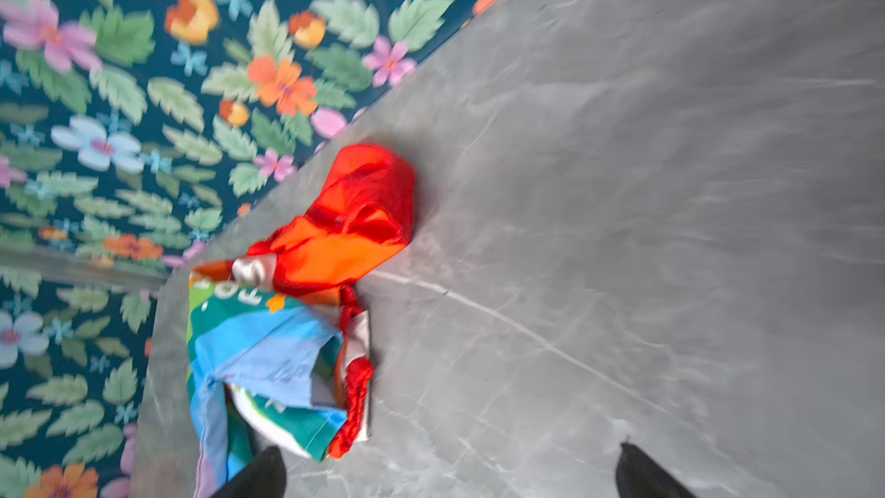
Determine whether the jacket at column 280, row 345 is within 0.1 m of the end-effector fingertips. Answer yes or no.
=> No
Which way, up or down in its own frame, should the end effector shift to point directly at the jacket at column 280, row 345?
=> Down
